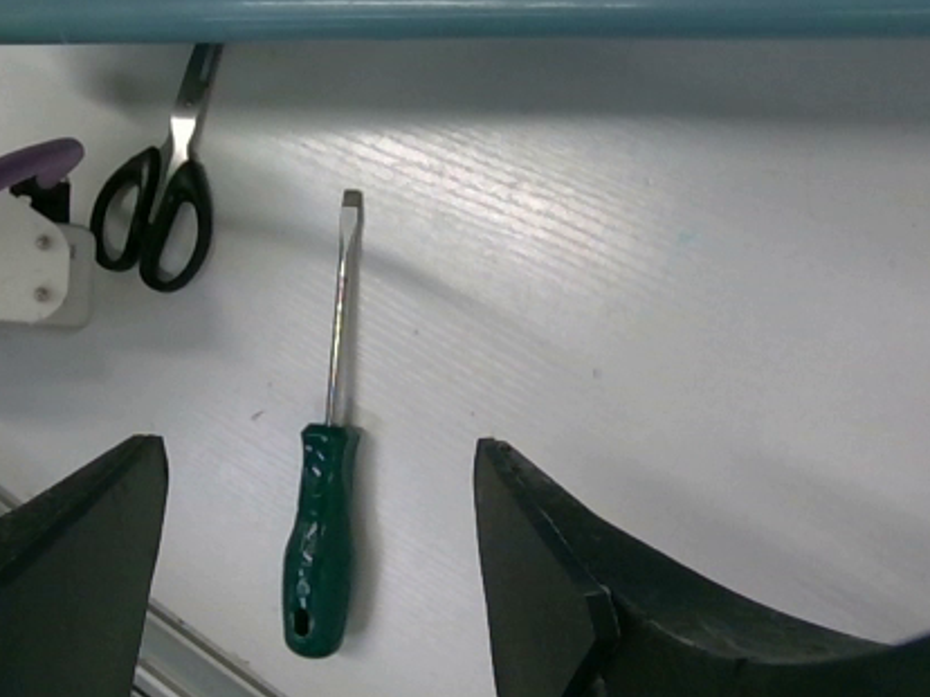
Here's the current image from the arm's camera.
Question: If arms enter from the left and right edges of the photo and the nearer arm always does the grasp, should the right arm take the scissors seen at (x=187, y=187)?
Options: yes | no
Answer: no

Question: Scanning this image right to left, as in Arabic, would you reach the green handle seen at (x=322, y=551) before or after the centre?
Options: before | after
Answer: after

